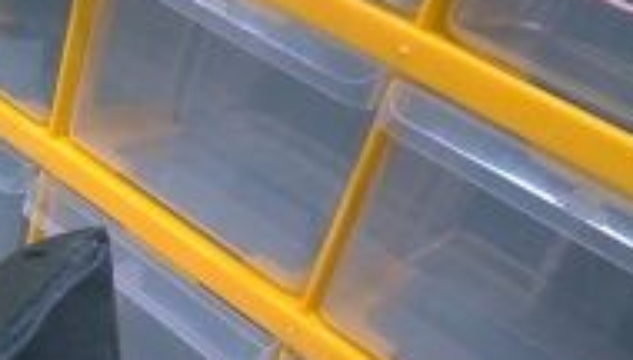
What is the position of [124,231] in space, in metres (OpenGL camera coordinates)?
(-0.069, -0.019, -0.263)

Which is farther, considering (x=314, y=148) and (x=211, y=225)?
(x=211, y=225)

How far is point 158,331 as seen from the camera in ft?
0.871

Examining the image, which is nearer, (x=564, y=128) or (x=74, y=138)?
(x=564, y=128)

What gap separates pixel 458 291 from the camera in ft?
0.656

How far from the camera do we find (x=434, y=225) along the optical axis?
0.657 feet

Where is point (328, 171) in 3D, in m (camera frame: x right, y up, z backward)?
(0.004, 0.002, -0.216)

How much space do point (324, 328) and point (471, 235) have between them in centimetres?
5.9

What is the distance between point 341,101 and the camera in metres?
0.198

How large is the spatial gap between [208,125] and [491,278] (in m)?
0.103

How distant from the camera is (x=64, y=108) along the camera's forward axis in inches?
10.70

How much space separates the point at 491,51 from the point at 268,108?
0.071 metres

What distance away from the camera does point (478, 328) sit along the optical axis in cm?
19.9

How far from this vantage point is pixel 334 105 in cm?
21.0

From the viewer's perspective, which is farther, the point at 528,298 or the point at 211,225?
the point at 211,225

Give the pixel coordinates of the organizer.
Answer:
(474,68)

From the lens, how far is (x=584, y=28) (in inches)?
6.81
